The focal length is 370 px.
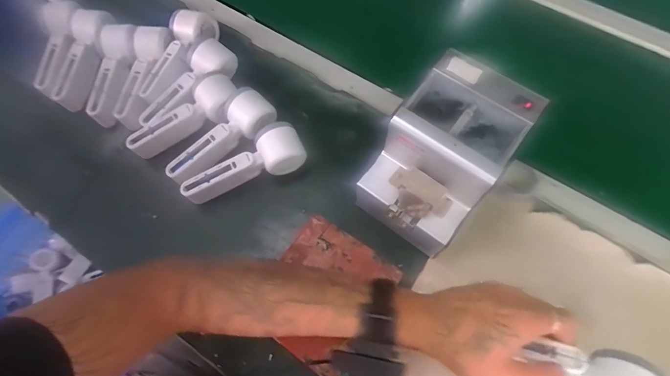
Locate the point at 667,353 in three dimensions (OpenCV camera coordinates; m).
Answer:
(0.381, 0.191, 0.426)

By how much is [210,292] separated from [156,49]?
375 mm

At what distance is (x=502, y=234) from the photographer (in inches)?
18.93

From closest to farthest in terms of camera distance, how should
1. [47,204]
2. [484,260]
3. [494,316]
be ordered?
[494,316] < [484,260] < [47,204]

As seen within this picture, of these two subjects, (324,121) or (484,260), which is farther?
(324,121)

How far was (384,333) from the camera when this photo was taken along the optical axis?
1.090ft

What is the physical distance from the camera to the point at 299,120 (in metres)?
0.550

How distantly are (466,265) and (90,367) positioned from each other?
40.3 centimetres

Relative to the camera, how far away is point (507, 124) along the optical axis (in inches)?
16.20

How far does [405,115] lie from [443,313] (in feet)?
0.658

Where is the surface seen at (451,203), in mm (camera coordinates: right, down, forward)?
(131, 17, 417)

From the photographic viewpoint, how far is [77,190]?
0.539 metres

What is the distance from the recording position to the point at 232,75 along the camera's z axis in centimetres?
54.7

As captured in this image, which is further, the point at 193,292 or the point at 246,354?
the point at 246,354

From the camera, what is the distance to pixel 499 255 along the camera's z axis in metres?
0.480

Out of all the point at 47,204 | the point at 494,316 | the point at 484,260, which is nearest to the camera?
the point at 494,316

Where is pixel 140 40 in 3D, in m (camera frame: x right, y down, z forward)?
(-0.275, -0.209, 0.526)

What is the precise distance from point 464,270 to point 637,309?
0.660ft

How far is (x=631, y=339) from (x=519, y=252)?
0.495ft

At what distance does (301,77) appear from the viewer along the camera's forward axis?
21.82 inches

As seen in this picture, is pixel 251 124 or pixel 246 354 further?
pixel 251 124

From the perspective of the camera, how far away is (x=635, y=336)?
0.436 m

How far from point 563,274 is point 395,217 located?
233mm
